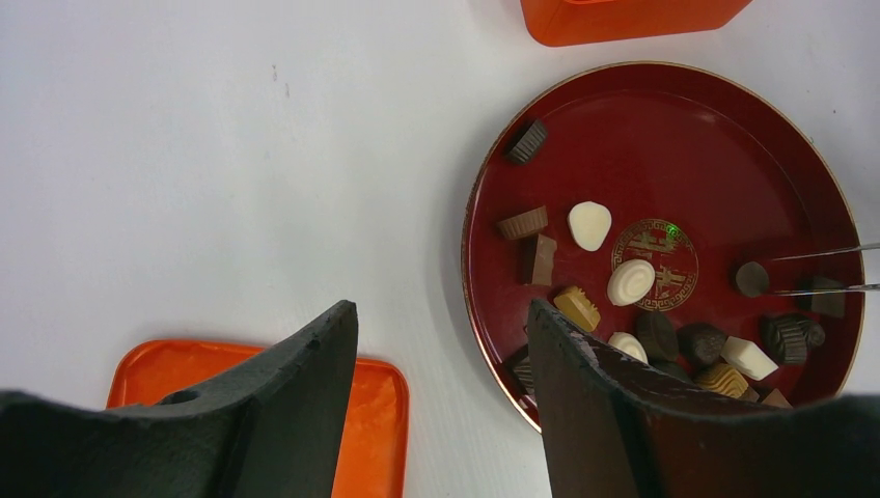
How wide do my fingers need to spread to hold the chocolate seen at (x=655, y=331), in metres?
0.026 metres
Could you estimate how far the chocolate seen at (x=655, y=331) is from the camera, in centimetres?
31.3 centimetres
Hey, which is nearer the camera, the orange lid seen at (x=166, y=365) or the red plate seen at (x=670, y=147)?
the orange lid
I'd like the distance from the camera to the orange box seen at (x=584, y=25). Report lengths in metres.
0.336 metres
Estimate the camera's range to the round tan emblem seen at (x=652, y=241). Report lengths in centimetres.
33.7 centimetres
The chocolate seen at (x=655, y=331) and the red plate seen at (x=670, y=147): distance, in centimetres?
14.6 centimetres
